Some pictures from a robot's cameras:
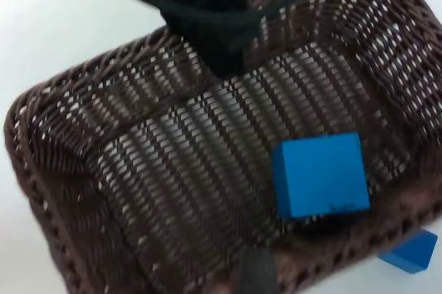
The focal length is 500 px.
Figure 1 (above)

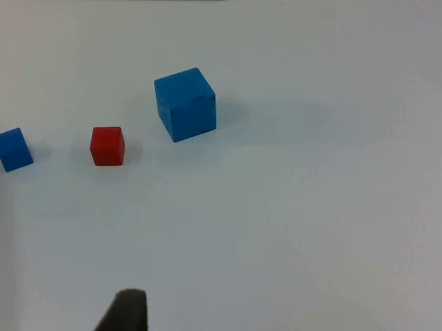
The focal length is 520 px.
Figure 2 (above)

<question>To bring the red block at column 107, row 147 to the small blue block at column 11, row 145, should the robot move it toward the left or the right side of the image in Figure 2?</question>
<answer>left</answer>
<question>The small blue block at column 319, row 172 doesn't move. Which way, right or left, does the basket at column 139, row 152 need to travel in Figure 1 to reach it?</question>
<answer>right</answer>
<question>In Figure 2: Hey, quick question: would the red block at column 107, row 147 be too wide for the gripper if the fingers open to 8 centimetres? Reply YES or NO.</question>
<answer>NO</answer>
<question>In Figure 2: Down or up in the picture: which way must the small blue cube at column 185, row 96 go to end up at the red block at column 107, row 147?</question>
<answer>down</answer>
